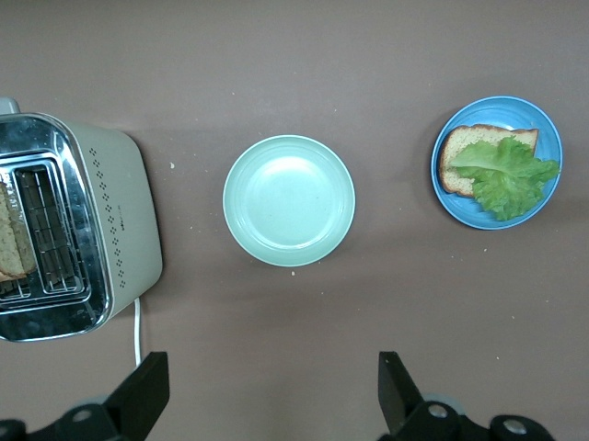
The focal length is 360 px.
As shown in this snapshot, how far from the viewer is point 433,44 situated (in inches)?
20.79

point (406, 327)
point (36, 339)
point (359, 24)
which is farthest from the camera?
point (406, 327)

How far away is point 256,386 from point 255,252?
240 millimetres

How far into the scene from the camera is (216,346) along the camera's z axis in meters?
0.595

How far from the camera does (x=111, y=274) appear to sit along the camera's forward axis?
40.3cm

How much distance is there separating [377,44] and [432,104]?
0.121m

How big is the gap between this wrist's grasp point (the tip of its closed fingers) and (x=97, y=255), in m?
0.309

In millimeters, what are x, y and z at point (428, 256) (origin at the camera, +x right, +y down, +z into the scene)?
(212, 52, 576)

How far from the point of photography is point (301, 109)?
21.26 inches

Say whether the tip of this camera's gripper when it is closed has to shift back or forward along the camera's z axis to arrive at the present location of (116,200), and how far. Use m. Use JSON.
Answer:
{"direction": "forward", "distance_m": 0.268}

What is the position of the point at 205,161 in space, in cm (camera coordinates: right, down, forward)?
(-14.1, -9.8, 55.0)

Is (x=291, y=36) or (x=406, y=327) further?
(x=406, y=327)

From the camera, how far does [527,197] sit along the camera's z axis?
52.2cm

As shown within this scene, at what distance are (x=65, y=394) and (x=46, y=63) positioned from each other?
21.18 inches

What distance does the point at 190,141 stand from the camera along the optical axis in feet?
1.788

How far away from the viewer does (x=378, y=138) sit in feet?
1.797

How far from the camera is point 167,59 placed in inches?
20.74

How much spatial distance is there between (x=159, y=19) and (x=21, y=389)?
0.646 m

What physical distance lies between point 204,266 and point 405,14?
0.492m

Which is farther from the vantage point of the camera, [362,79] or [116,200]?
[362,79]

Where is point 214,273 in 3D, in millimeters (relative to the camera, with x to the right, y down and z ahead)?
(-133, 79, 576)

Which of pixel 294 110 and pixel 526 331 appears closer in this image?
pixel 294 110

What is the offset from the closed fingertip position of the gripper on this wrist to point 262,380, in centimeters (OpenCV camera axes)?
(-4.9, 20.5, 44.1)

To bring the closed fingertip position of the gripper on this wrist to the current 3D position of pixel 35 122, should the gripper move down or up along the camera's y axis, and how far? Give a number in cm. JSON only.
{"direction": "up", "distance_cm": 16.7}

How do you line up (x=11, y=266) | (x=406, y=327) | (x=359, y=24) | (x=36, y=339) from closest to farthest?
(x=11, y=266), (x=36, y=339), (x=359, y=24), (x=406, y=327)

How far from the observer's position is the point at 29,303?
1.280ft

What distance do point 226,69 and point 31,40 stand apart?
288 mm
